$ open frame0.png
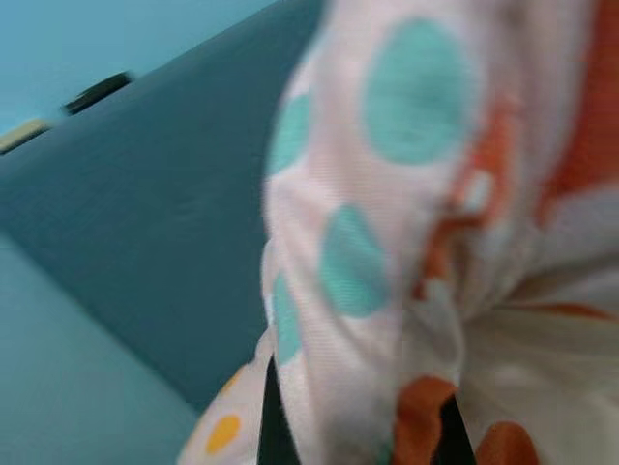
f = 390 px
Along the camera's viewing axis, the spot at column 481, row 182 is 6.4 centimetres out.
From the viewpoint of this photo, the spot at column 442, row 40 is 6.3 centimetres away.
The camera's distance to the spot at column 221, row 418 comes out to 11.8 centimetres.
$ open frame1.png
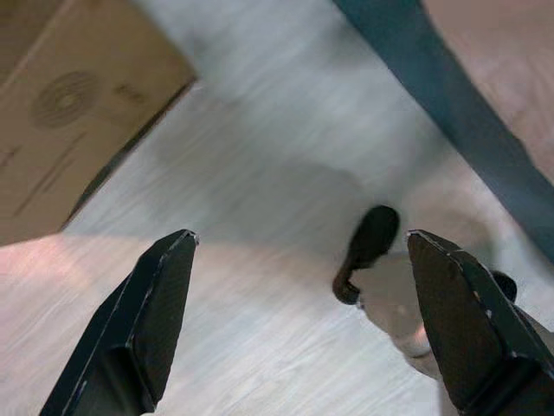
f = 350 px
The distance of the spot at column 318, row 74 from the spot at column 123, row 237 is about 45.0 centimetres.
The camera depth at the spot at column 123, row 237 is 63.7 centimetres.
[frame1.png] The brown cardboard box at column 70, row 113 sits 36.7 centimetres from the camera.
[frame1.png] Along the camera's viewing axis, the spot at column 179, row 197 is 63.0 centimetres out.
